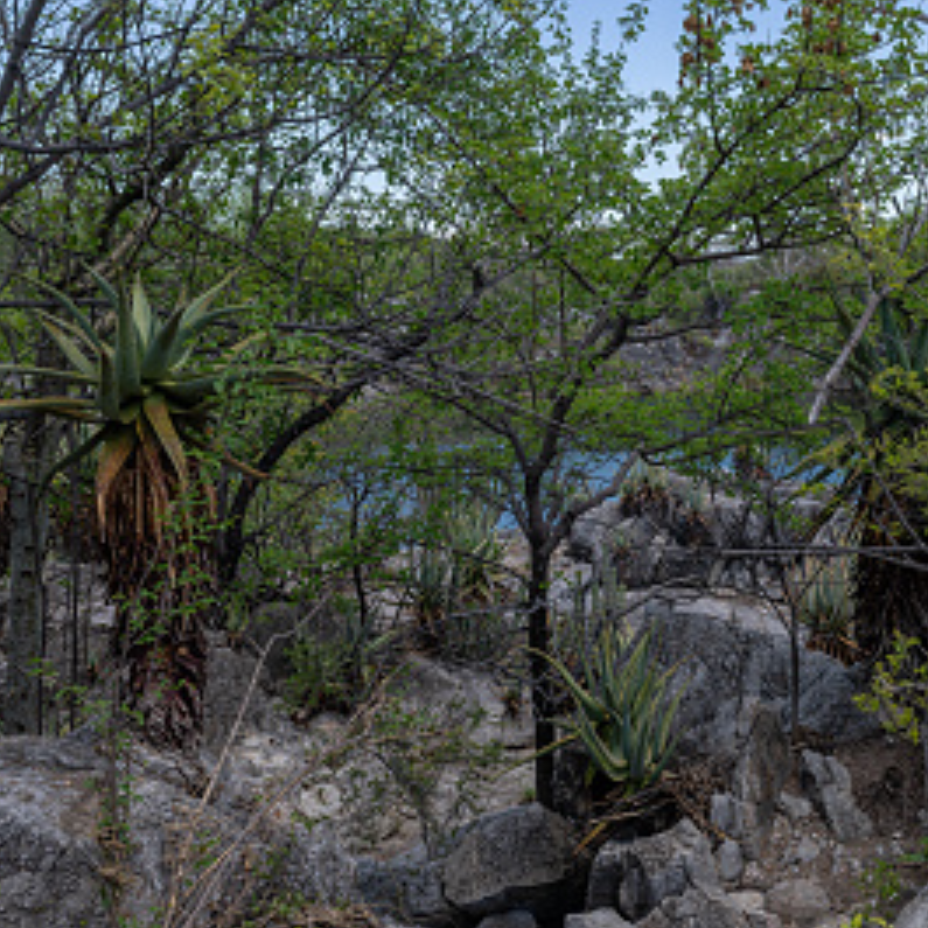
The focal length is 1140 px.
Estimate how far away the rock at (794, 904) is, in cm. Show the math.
Edges: (765, 902), (831, 902)
Actual size ≈ 33.9 cm
Size in pixels = 831 − 765 = 66 px
Depth = focal length × actual size ÷ size in pixels = 1140 × 33.9 ÷ 66 = 585.5 cm
